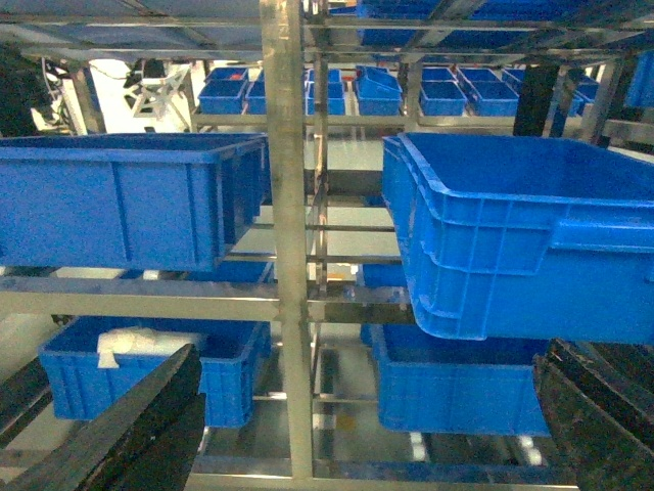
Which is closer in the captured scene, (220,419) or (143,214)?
(143,214)

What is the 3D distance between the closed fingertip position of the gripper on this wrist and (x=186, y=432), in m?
0.047

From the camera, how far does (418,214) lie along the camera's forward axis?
50.0cm

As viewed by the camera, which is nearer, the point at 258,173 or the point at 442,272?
the point at 442,272

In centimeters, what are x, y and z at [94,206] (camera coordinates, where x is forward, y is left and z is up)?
(57.9, 34.2, 6.8)

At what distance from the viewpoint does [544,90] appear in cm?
112.1

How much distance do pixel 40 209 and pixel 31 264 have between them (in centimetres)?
9.6

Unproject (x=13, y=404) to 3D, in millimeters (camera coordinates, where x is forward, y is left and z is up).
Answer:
(900, 710, -332)

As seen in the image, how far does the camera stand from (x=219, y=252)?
624 mm

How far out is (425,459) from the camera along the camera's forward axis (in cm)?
95.4

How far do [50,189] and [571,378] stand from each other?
26.44 inches

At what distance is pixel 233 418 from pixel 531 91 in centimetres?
113.3

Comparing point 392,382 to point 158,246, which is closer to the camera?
point 158,246

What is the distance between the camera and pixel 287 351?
2.013ft

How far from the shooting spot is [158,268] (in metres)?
0.611

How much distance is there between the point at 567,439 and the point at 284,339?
20.69 inches

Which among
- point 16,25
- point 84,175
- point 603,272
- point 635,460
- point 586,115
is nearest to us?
point 635,460

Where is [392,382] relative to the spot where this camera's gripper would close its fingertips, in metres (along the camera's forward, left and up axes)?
(0.708, -0.101, -0.229)

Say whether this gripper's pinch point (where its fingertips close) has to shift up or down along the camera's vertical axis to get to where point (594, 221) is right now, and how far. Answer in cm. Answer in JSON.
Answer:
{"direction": "up", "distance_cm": 5.3}

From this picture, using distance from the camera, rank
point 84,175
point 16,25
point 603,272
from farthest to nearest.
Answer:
point 16,25 > point 84,175 > point 603,272

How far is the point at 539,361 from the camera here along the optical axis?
106mm

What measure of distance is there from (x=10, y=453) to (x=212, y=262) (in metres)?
0.634

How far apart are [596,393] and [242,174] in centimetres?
69.5

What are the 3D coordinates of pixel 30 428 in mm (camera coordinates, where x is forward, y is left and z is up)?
(998, 747, -426)

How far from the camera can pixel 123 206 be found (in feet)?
1.897

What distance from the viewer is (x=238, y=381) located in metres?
0.819

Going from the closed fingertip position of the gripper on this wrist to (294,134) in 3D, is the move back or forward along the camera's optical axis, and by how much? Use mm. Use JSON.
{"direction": "forward", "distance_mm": 358}
